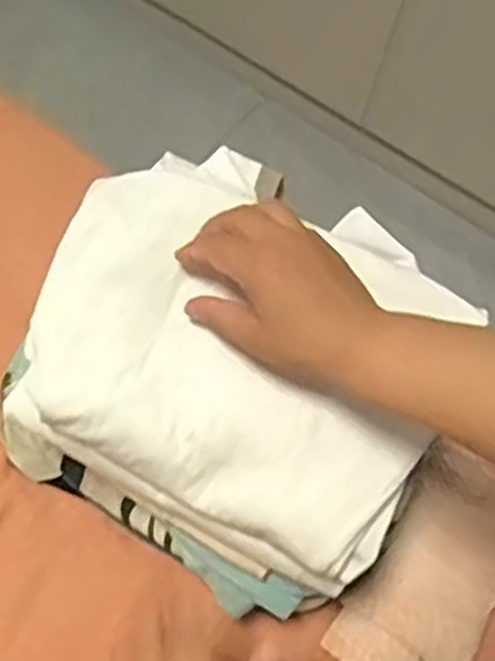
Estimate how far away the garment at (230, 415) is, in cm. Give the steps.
Opposite edges: (50, 265), (429, 443)
Actual size ≈ 27.9 cm
Apparent size = sqrt((429 - 50)^2 + (443 - 265)^2) = 419 px
Focal length ≈ 840 px
Distance from the camera = focal length * actual size / apparent size = 840 * 27.9 / 419 = 55.9 cm
